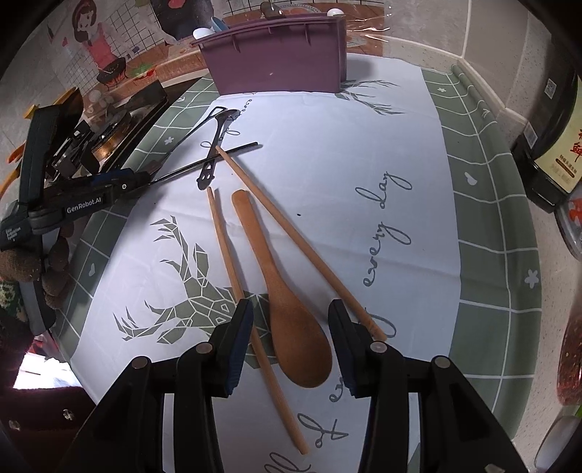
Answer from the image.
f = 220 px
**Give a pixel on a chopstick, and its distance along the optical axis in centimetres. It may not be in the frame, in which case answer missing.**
(237, 283), 14.2 cm

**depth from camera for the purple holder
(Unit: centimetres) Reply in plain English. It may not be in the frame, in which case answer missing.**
That's 20.2 cm.

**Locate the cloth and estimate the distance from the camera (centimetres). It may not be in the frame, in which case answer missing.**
(327, 182), 16.8 cm

